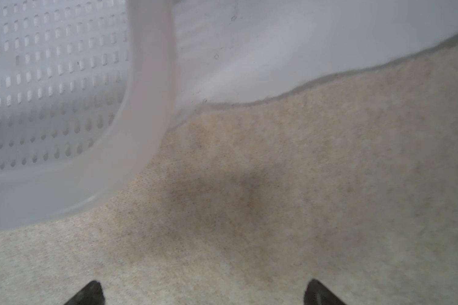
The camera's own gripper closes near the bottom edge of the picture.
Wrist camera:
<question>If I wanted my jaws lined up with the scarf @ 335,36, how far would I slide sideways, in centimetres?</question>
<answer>10.4 centimeters right</answer>
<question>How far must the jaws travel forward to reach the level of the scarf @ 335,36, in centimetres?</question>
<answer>~12.6 centimeters</answer>
